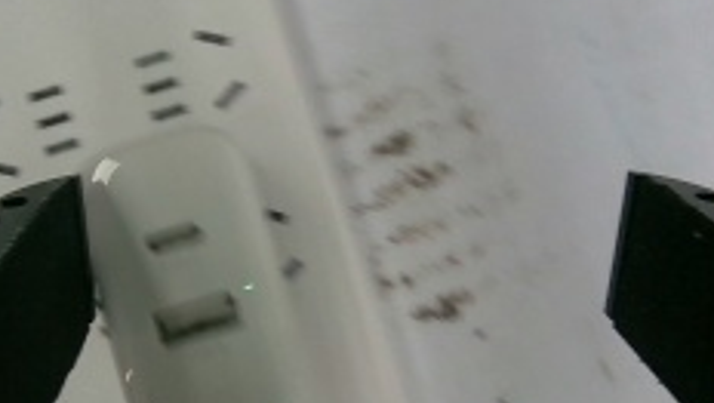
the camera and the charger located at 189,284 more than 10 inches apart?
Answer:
nope
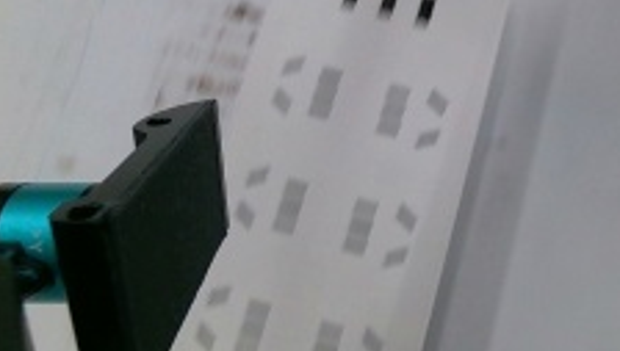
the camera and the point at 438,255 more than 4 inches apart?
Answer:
yep
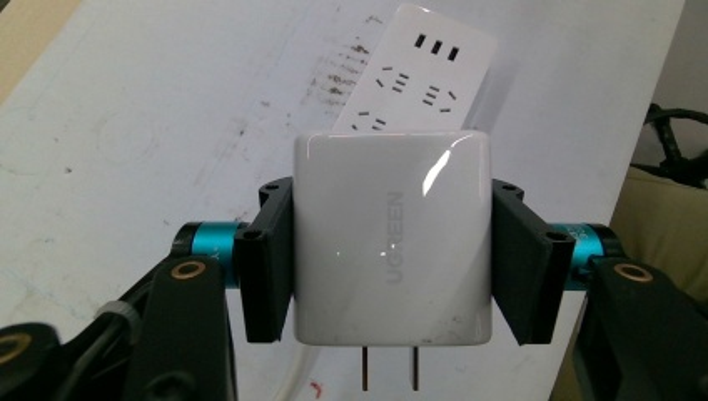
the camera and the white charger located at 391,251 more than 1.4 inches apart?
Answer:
yep
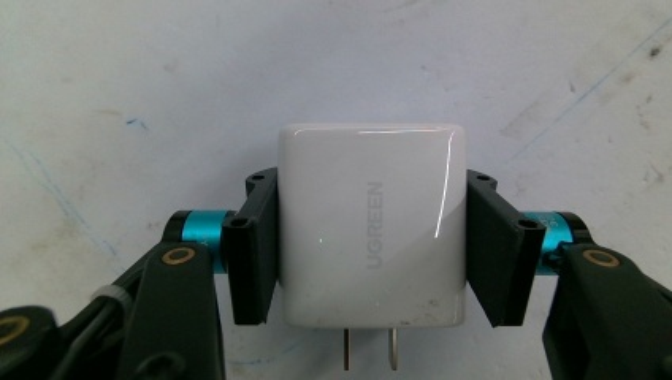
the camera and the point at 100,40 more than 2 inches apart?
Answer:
yep
